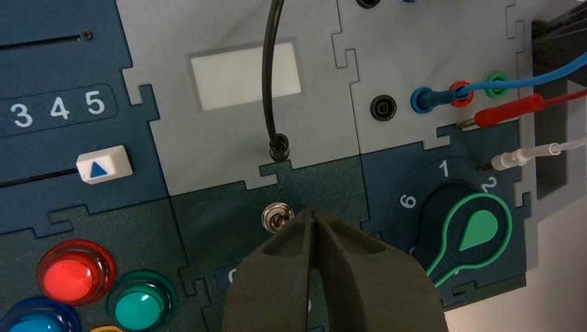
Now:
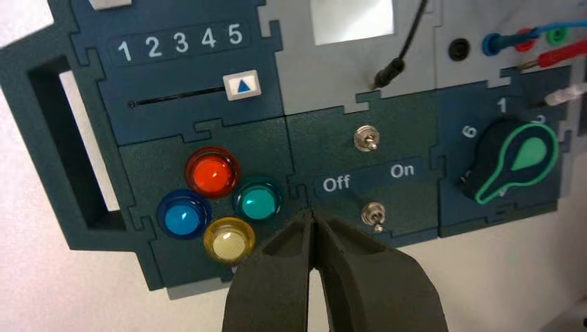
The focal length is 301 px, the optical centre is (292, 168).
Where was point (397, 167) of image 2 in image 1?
hidden
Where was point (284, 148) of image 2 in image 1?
[173, 236]
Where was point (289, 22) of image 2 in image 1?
[164, 86]
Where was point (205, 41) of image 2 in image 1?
[55, 113]
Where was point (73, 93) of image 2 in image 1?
out of view
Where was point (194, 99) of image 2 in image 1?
[45, 183]
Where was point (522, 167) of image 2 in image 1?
[471, 246]
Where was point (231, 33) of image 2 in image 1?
[89, 102]
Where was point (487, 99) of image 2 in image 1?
[425, 162]
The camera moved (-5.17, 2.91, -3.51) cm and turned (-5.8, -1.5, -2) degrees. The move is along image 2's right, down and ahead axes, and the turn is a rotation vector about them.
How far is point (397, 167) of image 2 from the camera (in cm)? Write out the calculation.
Match in image 1: hidden, so can't triangulate
Depth: about 20.4 cm
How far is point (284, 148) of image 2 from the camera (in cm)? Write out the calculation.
Match in image 1: (173, 236)
Lens distortion: small
With the camera's turn undone = (173, 236) rotated by (5.8, 1.5, 2) degrees = (182, 200)
Disparity in x = 182 - 284 = -102 px
Pixels from centre = 182 - 292 = -110 px
Depth = (focal length * move right - pixels from centre * move ahead) / disparity = (301 * (-5.17) - (-110) * (-3.51)) / (-102) = (-1556.17 - 386.1) / (-102) = -1942.27 / (-102) = 19.0 cm
